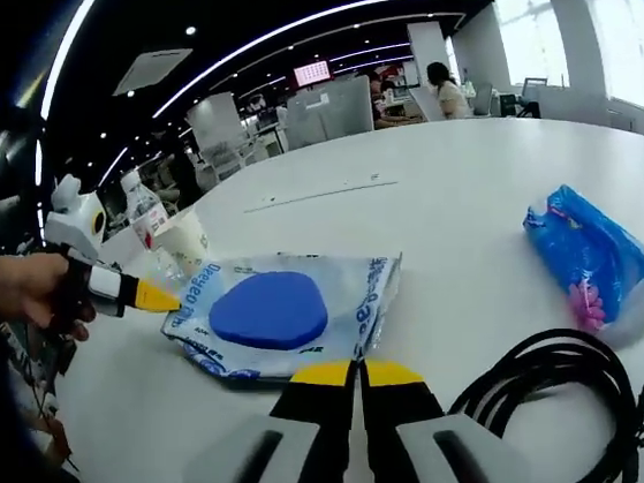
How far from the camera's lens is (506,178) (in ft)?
0.881

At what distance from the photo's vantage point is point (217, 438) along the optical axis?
11.4 centimetres

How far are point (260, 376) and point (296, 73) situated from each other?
345.0 centimetres

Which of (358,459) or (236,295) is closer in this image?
(358,459)

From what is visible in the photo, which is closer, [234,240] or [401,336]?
[401,336]

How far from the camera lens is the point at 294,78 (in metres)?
2.740

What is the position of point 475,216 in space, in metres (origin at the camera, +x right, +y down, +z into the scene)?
(0.162, -0.029, 0.222)

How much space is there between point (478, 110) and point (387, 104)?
3.773 ft

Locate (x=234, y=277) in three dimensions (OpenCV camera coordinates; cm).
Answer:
(-9.1, 3.6, 23.9)

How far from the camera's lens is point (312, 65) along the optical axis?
2.617m

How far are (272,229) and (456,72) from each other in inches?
225.40

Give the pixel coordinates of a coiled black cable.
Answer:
[562, 401]

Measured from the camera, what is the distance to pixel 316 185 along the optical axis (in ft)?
1.533

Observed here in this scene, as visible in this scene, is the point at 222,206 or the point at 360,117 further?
the point at 360,117

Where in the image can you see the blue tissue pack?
(591, 263)

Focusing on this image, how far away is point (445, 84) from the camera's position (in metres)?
1.683

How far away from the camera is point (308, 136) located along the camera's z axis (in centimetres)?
109.6

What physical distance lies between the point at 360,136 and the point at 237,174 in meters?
0.543

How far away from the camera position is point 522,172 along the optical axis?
268 millimetres
